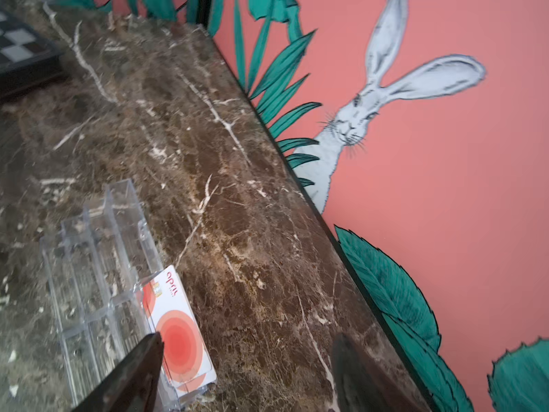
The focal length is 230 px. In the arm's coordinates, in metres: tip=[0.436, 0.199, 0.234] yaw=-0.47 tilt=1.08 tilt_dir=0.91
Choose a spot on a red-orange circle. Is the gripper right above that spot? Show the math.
Red-orange circle: at (179, 339)
Spot straight below the gripper: (192, 361)
Gap right in the picture ~ -0.011 m
Gap up in the picture ~ 0.015 m
Picture right, in the arm's axes = (cos(yaw), sin(yaw)) = (cos(-0.47), sin(-0.47)) = (0.892, -0.453)
Picture up, in the arm's axes = (-sin(yaw), cos(yaw)) = (0.453, 0.892)
Move = gap right * picture right + gap up * picture up = -0.011 * (0.892, -0.453) + 0.015 * (0.453, 0.892) = (-0.003, 0.018) m
Target = tip + move = (0.436, 0.199) + (-0.003, 0.018) = (0.433, 0.217) m
Length of the move = sqrt((-0.003)**2 + 0.018**2) = 0.018 m
Lined up (within 0.02 m)? 0.018 < 0.02, so yes
